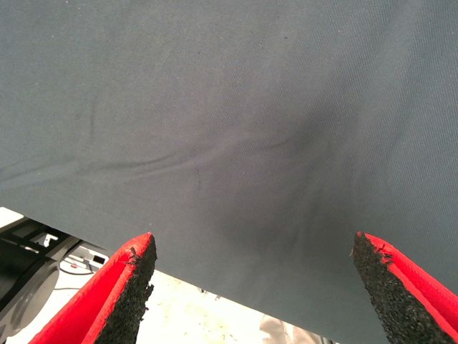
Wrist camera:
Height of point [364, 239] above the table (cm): 9
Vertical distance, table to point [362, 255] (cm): 9
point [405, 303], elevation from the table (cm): 11
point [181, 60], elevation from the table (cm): 0
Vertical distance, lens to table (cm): 17
